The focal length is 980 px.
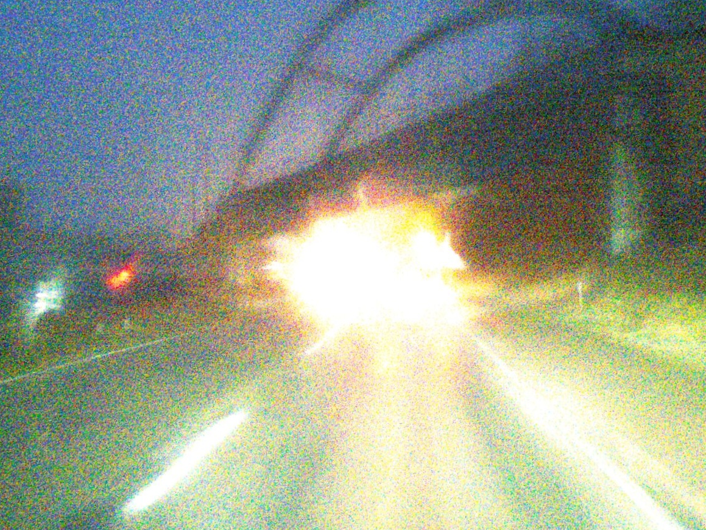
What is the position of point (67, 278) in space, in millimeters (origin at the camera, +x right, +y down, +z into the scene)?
(-4921, 222, 17430)

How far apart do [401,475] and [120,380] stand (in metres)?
7.86

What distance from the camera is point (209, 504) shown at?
21.7 feet

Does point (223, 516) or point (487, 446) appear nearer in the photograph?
point (223, 516)

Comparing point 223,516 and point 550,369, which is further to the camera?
point 550,369

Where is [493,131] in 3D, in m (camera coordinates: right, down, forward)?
(5.37, -4.87, 37.42)

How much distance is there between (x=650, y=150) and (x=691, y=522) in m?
23.3

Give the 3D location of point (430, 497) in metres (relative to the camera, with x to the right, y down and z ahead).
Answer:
(0.55, 1.55, 6.88)

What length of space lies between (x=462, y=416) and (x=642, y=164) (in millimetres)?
19771

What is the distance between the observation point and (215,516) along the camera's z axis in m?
6.46

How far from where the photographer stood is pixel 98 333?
20931 mm

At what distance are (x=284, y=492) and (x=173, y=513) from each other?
89cm

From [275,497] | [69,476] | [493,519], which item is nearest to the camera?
[493,519]

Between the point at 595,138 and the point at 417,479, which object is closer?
the point at 417,479

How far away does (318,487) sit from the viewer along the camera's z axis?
291 inches

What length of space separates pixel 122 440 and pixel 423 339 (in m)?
16.5

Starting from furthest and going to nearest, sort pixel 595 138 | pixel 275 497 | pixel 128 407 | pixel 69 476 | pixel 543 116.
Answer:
pixel 595 138, pixel 543 116, pixel 128 407, pixel 69 476, pixel 275 497

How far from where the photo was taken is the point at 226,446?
8.93 metres

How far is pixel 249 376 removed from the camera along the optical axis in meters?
14.9

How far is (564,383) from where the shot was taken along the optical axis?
12883mm

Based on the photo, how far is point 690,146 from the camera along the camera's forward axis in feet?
93.1

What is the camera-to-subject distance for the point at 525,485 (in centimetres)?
716

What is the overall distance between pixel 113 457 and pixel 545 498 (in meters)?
3.61
